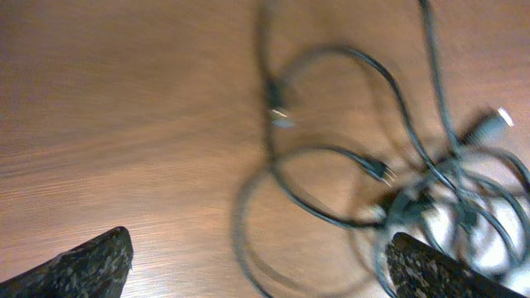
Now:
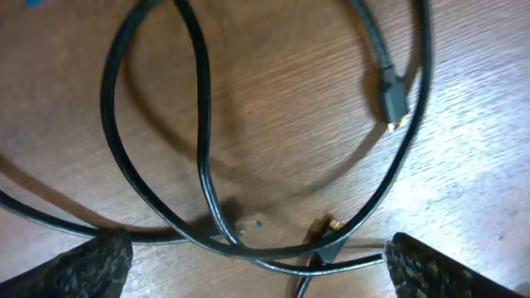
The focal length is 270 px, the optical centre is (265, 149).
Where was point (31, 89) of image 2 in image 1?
[264, 164]
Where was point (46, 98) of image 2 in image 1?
[269, 170]
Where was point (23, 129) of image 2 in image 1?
[250, 182]
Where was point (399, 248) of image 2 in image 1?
on the gripper
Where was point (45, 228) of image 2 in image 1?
[235, 240]
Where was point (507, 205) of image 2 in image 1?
out of view
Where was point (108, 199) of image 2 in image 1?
[276, 233]
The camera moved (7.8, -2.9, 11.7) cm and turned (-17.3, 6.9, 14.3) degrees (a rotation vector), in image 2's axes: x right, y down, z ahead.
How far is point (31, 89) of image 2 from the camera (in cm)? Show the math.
Match in image 1: (264, 164)
Lens distortion: small
Without the rotation = (264, 164) rotated by (17.3, -6.9, -14.3) degrees = (224, 86)
Disparity in x = 224 - 31 = 193 px
Pixels from centre = 224 - 265 = -41 px
Depth = (focal length × move right - pixels from centre × move ahead) / disparity = (270 × 7.8 - (-41) × 11.7) / 193 = (2106 - (-479.7)) / 193 = 2585.7 / 193 = 13.4 cm
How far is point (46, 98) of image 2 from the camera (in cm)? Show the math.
Match in image 1: (269, 170)
Lens distortion: small
Without the rotation = (269, 170) rotated by (17.3, -6.9, -14.3) degrees = (231, 91)
Disparity in x = 231 - 46 = 185 px
Pixels from centre = 231 - 265 = -34 px
Depth = (focal length × move right - pixels from centre × move ahead) / disparity = (270 × 7.8 - (-34) × 11.7) / 185 = (2106 - (-397.8)) / 185 = 2503.8 / 185 = 13.5 cm
